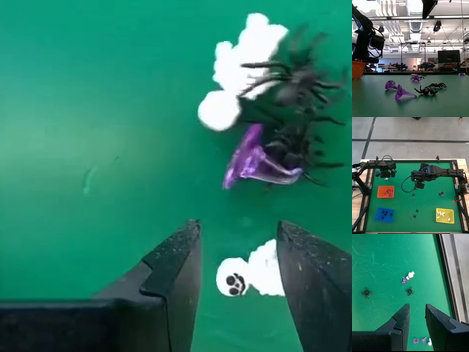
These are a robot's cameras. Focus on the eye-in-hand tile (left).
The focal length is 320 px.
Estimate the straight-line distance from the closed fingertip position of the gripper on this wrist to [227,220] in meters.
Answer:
0.01

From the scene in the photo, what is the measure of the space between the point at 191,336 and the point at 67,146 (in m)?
0.09

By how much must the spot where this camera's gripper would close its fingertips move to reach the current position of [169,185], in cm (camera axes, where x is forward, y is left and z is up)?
(1.4, 2.4, 1.7)

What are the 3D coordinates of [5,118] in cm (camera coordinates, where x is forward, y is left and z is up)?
(13.5, 6.8, 2.3)

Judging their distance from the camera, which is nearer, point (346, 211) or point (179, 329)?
point (179, 329)

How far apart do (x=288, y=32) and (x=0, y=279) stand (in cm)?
16.6

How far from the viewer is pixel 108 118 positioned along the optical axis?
0.398ft

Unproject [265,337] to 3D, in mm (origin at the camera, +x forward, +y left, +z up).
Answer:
(127, -37, -68)

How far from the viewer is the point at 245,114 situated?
0.10 metres

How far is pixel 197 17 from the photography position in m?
0.10

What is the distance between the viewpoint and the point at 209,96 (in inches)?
3.86

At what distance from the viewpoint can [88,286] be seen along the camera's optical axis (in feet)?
0.48

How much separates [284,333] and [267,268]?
0.03 m

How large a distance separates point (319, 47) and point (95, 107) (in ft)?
0.26

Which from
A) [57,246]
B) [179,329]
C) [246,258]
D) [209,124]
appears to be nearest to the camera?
[179,329]

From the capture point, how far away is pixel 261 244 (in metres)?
0.12

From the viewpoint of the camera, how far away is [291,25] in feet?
0.31

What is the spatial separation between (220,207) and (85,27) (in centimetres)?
8.0

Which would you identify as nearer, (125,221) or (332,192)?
(332,192)

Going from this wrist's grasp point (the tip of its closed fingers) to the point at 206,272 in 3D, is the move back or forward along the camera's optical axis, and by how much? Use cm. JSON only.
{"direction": "forward", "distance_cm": 2.0}

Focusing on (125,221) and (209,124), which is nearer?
(209,124)

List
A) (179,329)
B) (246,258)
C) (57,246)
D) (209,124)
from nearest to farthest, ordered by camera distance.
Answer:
(179,329)
(209,124)
(246,258)
(57,246)

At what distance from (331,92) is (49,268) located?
5.45 inches

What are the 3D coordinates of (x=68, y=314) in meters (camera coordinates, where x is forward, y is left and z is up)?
(0.036, 0.012, -0.015)

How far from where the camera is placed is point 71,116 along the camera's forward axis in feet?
0.41

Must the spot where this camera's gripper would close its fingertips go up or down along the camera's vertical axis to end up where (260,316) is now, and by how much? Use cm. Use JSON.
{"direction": "down", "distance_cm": 3.7}

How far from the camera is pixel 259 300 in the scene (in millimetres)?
123
